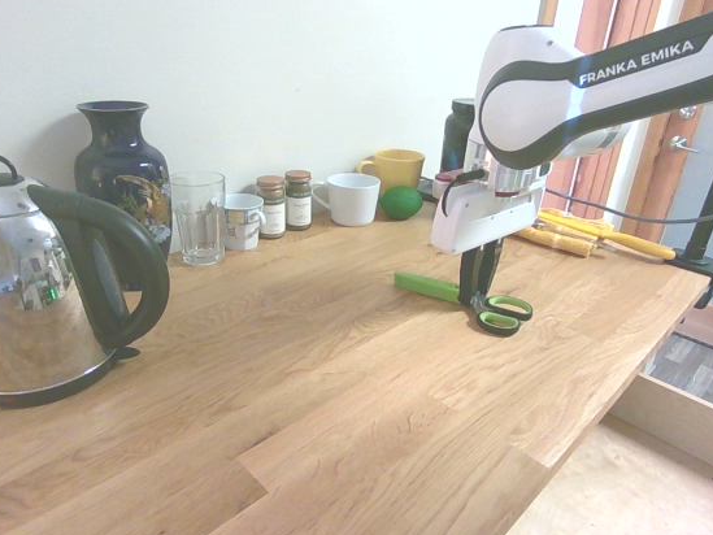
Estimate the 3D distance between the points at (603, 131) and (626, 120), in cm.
8.7
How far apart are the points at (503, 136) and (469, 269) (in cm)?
24.4
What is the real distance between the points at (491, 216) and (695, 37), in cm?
30.0
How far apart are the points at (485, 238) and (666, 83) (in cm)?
29.1
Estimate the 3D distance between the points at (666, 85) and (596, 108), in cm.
5.1
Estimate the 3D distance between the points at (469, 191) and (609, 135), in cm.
15.3
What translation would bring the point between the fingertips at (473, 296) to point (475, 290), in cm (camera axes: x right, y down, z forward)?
-0.2, -1.1, -2.5
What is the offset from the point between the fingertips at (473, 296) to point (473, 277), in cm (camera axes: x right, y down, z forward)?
-0.9, -2.9, -3.7
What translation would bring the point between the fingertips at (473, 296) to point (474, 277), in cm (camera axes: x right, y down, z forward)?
-0.7, -2.9, -3.9
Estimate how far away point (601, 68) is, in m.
0.40
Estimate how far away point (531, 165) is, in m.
0.48
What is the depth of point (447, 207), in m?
0.58
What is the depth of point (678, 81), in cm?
37.2
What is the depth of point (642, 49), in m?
0.38
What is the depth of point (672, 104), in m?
0.38
